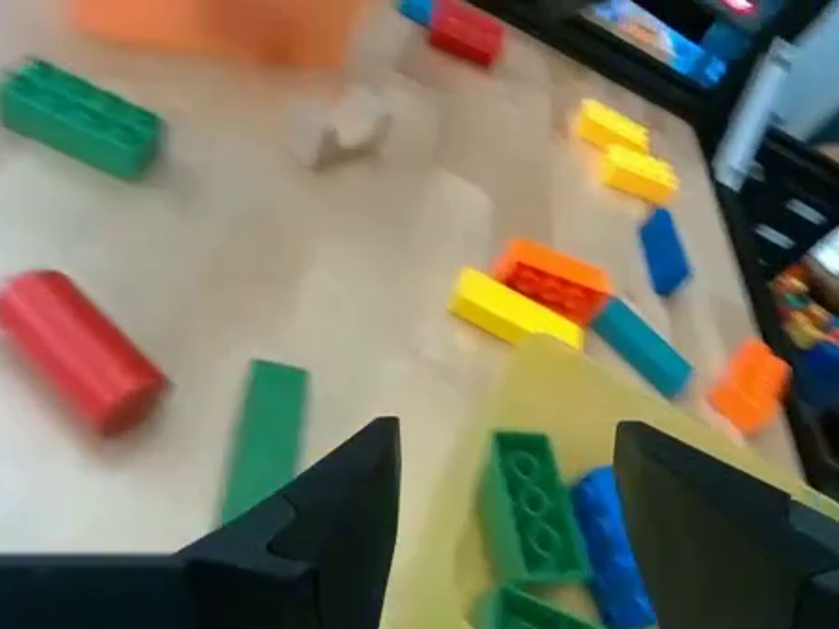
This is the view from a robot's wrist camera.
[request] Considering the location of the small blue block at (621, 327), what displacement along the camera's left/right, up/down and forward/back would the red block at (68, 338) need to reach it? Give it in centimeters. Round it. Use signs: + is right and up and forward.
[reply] +24, +1, +16
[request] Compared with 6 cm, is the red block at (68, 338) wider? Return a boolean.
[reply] false
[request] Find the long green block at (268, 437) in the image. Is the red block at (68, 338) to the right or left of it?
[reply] left
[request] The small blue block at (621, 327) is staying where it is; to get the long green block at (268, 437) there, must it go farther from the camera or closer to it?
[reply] farther
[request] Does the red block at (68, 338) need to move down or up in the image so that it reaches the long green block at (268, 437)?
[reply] down
